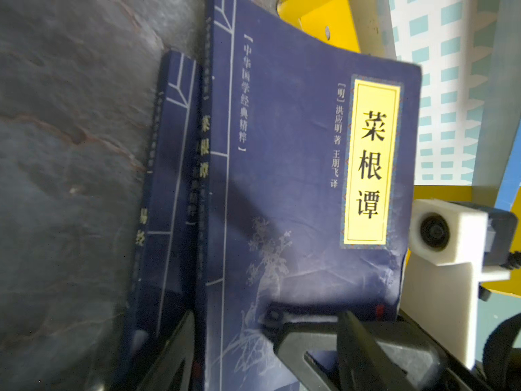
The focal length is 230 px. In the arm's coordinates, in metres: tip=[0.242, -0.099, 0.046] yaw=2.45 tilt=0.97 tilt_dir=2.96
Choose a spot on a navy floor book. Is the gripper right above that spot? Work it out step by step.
Navy floor book: at (309, 113)
Going straight down, the gripper lands at: (230, 310)
Error right in the image ≈ 0.039 m
Error up in the image ≈ 0.091 m
Image right, in the arm's axes = (cos(yaw), sin(yaw)) = (cos(2.45), sin(2.45)) = (-0.770, 0.638)
Image up, in the arm's axes = (-sin(yaw), cos(yaw)) = (-0.638, -0.770)
Move = error right * image right + error up * image up = 0.039 * (-0.770, 0.638) + 0.091 * (-0.638, -0.770) = (-0.088, -0.045) m
New position = tip + move = (0.242, -0.099) + (-0.088, -0.045) = (0.154, -0.144) m
Length of the move = sqrt((-0.088)^2 + (-0.045)^2) = 0.099 m
Lined up (within 0.02 m)? 0.099 >= 0.02, so no
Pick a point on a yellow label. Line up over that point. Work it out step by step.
Yellow label: at (374, 113)
Going straight down, the gripper lands at: (230, 310)
Error right in the image ≈ 0.071 m
Error up in the image ≈ 0.094 m
Image right, in the arm's axes = (cos(yaw), sin(yaw)) = (cos(2.45), sin(2.45)) = (-0.770, 0.638)
Image up, in the arm's axes = (-sin(yaw), cos(yaw)) = (-0.638, -0.770)
Move = error right * image right + error up * image up = 0.071 * (-0.770, 0.638) + 0.094 * (-0.638, -0.770) = (-0.115, -0.027) m
New position = tip + move = (0.242, -0.099) + (-0.115, -0.027) = (0.127, -0.126) m
Length of the move = sqrt((-0.115)^2 + (-0.027)^2) = 0.118 m
Lined up to begin with (within 0.02 m)? 0.118 >= 0.02, so no
